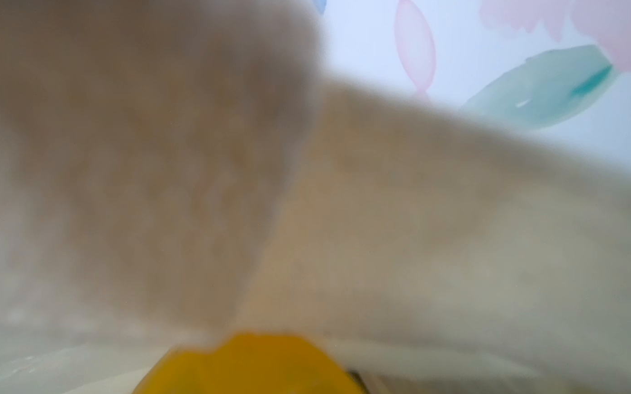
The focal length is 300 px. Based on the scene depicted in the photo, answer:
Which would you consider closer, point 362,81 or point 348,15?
point 348,15

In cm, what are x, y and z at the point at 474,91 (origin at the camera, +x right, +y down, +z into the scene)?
(11.3, -7.3, 23.7)

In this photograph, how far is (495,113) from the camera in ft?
0.79

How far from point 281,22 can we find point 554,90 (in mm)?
197

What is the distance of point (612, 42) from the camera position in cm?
20.3

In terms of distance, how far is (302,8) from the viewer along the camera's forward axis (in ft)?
0.78

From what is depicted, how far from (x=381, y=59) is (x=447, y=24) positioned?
0.156 feet

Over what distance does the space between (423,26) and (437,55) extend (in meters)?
0.02

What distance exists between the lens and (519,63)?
0.22m

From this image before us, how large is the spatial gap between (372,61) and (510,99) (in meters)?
0.10

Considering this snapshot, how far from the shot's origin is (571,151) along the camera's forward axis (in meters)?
0.24

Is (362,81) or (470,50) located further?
(362,81)

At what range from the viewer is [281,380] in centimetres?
7.3

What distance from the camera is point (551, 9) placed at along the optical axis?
0.665 ft

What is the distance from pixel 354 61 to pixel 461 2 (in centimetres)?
7.8

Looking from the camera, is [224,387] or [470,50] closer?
[224,387]

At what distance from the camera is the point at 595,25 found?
0.658 feet

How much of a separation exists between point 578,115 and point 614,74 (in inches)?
1.05

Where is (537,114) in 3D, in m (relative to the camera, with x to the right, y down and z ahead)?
(0.149, -0.055, 0.233)

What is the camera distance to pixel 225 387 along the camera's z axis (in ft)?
0.30

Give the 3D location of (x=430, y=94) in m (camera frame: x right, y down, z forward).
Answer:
(0.086, -0.075, 0.246)
